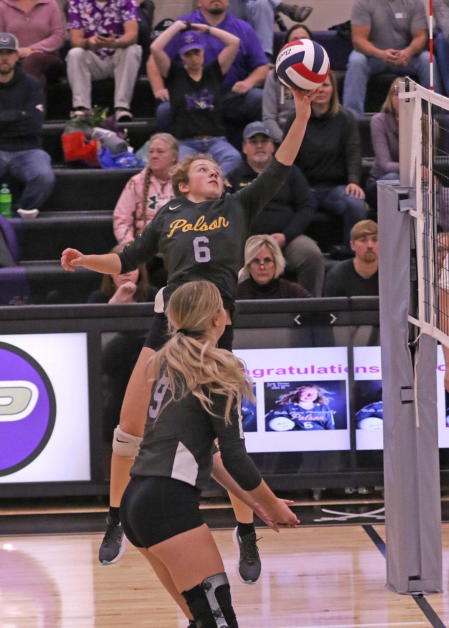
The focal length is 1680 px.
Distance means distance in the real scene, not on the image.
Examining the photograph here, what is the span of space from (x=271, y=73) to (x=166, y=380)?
394 inches

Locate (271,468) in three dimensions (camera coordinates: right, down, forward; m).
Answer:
(0.34, 1.11, 12.14)

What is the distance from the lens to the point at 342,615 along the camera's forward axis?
8.66 m

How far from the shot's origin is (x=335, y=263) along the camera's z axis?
14.6 metres

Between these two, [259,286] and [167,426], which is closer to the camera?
[167,426]

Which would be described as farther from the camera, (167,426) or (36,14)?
(36,14)

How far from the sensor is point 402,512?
29.7 ft

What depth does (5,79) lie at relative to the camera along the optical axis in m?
15.7

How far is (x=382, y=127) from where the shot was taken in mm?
15250

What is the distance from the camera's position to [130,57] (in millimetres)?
17219

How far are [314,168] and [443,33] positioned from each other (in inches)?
92.8

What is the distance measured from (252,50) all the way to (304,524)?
22.2ft

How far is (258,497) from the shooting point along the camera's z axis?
6297mm

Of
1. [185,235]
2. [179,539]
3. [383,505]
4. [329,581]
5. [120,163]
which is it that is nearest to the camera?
[179,539]

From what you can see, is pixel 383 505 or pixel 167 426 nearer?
pixel 167 426

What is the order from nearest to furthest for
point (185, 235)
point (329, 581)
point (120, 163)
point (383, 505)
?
point (185, 235), point (329, 581), point (383, 505), point (120, 163)

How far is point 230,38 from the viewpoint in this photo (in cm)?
1620

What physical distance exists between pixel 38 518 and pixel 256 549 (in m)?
3.68

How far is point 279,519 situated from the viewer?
6.36 meters

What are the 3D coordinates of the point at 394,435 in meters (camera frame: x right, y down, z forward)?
(0.92, 0.66, 9.09)

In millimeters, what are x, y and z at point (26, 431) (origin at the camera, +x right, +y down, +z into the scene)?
(-1403, 834, 11945)

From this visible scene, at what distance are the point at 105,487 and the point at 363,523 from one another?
194cm

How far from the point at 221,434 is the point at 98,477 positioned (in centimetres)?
610
